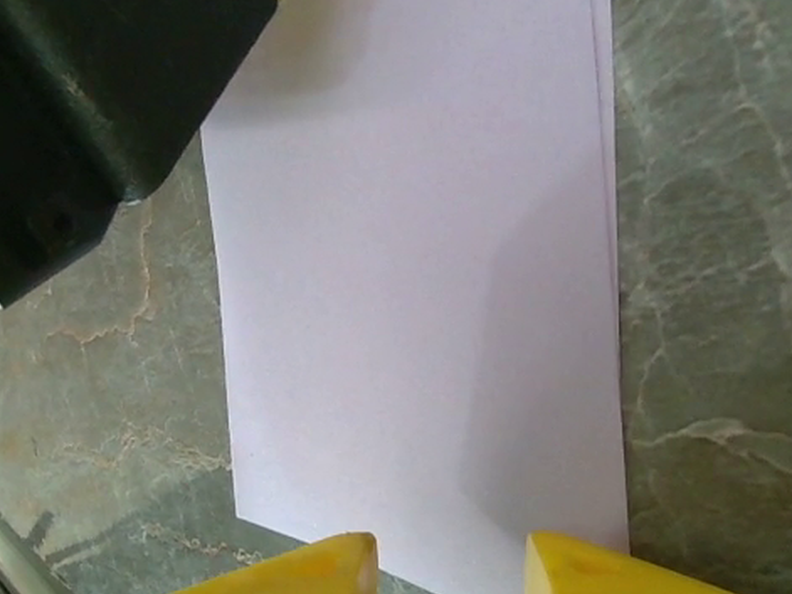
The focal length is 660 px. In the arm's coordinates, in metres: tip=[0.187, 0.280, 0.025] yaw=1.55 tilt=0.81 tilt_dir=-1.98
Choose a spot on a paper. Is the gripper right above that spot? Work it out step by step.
Paper: at (404, 140)
Going straight down, the gripper lands at: (506, 533)
Offset right in the picture ~ -0.020 m
Offset up in the picture ~ 0.061 m
Picture right, in the arm's axes = (cos(yaw), sin(yaw)) = (cos(1.55), sin(1.55)) = (0.021, 1.000)
Picture up, in the arm's axes = (-sin(yaw), cos(yaw)) = (-1.000, 0.021)
Move = offset right * picture right + offset up * picture up = -0.020 * (0.021, 1.000) + 0.061 * (-1.000, 0.021) = (-0.061, -0.019) m
Goal = tip + move = (0.187, 0.280) + (-0.061, -0.019) = (0.126, 0.261) m
Distance to move = sqrt((-0.061)**2 + (-0.019)**2) = 0.064 m
Lined up (within 0.02 m)? 0.064 >= 0.02, so no
